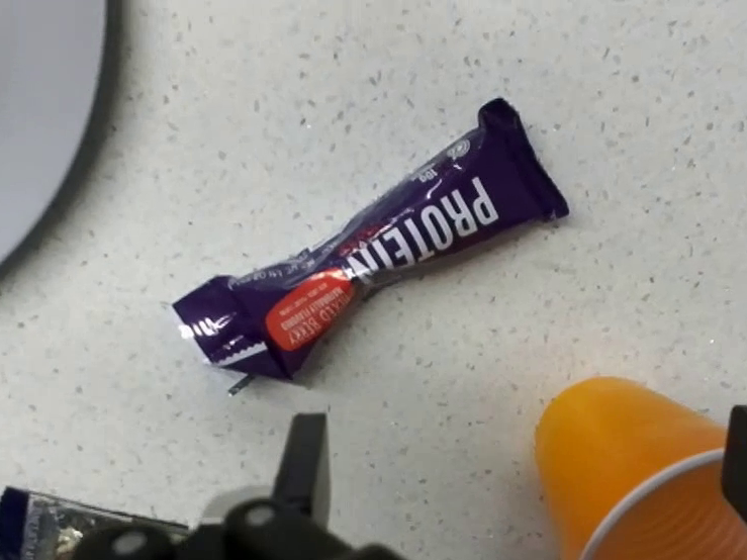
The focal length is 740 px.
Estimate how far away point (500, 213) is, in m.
0.268
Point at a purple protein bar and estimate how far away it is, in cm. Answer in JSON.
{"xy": [258, 316], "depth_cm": 26.9}
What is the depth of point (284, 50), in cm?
26.9
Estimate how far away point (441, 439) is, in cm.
31.3
